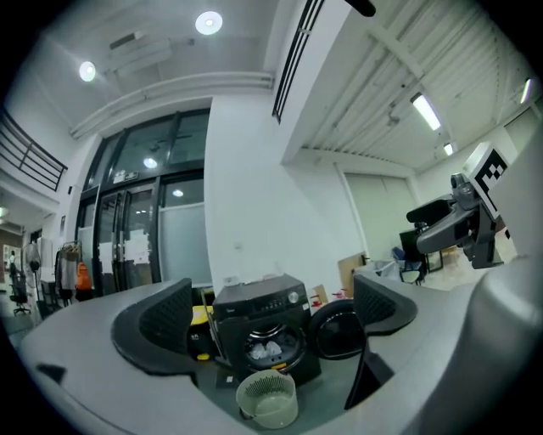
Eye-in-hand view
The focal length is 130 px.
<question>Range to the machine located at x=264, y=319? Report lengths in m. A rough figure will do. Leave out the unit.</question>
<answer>0.6</answer>
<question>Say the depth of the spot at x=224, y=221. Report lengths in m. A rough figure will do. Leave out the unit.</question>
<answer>1.5</answer>
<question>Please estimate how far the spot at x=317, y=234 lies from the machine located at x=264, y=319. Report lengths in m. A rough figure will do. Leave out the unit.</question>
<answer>1.3</answer>
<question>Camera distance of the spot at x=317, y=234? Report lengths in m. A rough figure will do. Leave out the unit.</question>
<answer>1.7</answer>
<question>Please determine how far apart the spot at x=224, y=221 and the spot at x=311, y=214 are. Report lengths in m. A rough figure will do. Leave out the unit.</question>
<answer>1.2</answer>
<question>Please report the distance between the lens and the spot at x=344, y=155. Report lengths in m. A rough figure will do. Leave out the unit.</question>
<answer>2.2</answer>
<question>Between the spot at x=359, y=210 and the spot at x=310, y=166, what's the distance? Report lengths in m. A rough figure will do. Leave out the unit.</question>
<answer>1.2</answer>
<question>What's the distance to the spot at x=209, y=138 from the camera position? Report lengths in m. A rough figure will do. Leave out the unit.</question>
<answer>1.8</answer>
